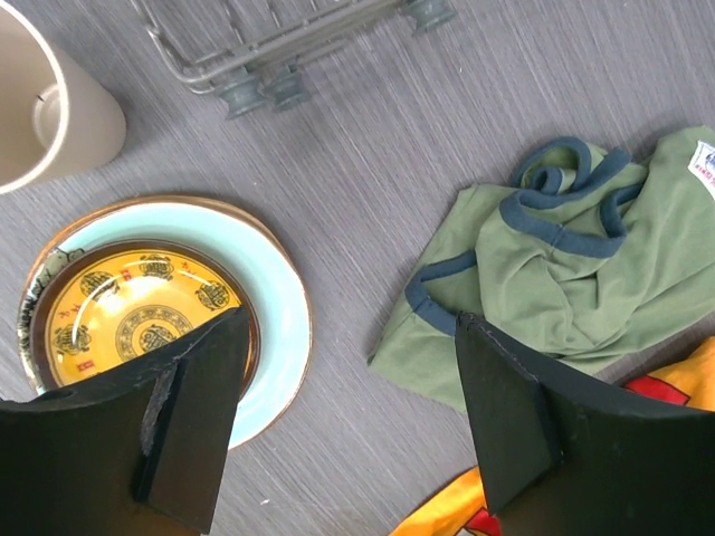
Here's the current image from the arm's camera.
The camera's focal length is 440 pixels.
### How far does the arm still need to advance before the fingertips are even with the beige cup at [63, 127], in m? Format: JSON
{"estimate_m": 0.086}

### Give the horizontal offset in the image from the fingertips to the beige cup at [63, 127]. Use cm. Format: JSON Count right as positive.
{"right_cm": -12.7}

